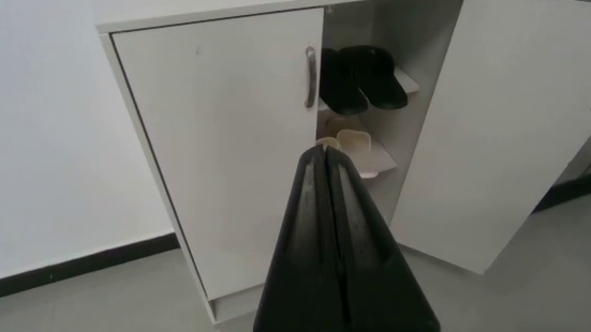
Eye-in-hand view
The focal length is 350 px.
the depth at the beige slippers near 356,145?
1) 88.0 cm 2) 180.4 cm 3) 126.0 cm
1
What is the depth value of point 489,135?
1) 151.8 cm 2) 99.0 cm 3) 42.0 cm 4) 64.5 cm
4
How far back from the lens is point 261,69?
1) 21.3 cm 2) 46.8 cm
2
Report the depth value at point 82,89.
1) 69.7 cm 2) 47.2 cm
1
